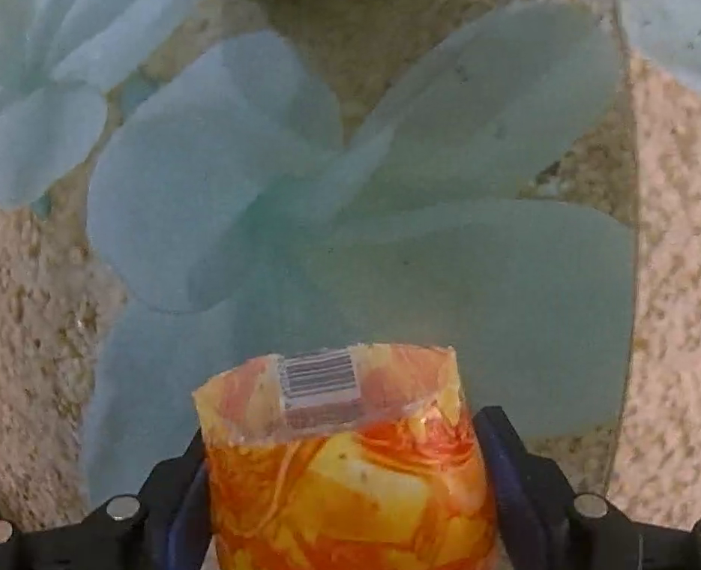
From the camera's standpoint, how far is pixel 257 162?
4.98 inches

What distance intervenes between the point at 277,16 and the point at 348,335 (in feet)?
0.32

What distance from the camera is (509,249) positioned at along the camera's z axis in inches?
4.78

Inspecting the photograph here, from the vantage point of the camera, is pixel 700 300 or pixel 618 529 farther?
pixel 700 300

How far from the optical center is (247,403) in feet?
0.30

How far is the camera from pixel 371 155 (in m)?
0.12

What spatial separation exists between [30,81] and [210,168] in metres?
0.09

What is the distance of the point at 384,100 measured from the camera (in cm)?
12.1

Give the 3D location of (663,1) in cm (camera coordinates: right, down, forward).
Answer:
(10.3, -9.6, 10.5)

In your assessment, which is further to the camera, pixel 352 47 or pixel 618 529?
pixel 352 47

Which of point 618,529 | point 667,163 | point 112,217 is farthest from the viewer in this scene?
point 112,217

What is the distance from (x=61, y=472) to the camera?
0.15m

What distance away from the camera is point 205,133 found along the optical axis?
5.00 inches

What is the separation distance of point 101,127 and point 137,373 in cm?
8.2

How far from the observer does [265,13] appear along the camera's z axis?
0.12 meters

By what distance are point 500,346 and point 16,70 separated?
0.666ft

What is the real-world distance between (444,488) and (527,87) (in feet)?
0.35

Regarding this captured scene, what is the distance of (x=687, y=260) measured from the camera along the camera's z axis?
115mm

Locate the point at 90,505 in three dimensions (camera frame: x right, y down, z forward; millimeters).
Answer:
(-106, 88, 149)

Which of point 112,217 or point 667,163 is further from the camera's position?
point 112,217

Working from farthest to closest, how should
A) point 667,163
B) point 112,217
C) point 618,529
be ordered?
1. point 112,217
2. point 667,163
3. point 618,529

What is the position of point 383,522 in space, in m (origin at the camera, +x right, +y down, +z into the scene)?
(0.005, 0.039, 0.069)
